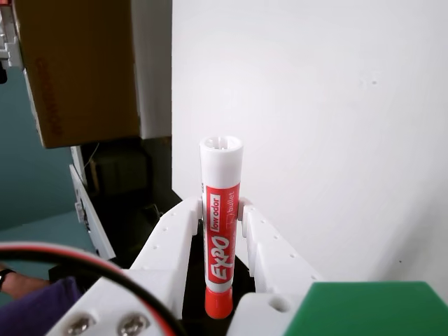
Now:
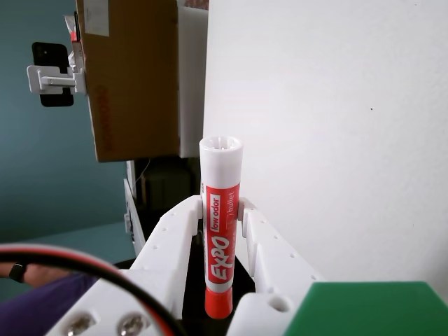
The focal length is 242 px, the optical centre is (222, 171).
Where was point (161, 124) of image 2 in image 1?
[116, 102]
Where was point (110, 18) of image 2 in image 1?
out of view
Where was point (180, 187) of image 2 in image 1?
[136, 171]
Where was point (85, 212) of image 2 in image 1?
[28, 204]
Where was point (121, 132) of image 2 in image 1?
[70, 113]
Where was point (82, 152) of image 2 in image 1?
[17, 137]
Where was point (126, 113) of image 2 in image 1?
[74, 90]
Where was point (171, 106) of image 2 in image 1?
[127, 82]
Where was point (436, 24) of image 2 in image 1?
out of view
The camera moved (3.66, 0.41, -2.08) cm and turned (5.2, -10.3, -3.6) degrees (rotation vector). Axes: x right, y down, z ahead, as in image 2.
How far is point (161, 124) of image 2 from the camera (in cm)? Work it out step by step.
Match in image 1: (116, 102)
Lens distortion: small
Corrected for the turn = (116, 102) rotated by (-5.2, 10.3, 3.6) degrees = (170, 124)
Parallax in x = 170 - 161 = 9 px, too small to triangulate
Depth by eye ~ 81.0 cm
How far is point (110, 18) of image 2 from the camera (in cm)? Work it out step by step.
Match in image 1: out of view, so can't triangulate
Depth by eye ~ 63.9 cm
